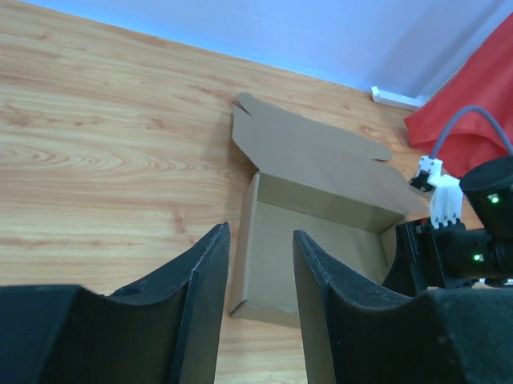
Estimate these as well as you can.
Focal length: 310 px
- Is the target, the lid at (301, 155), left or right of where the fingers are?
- right
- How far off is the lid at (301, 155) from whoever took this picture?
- ~55.0 cm
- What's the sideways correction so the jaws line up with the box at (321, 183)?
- right: 9.1 cm
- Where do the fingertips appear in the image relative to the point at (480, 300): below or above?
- above
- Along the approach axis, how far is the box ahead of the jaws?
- ~25.6 cm
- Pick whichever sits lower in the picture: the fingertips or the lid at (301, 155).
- the fingertips
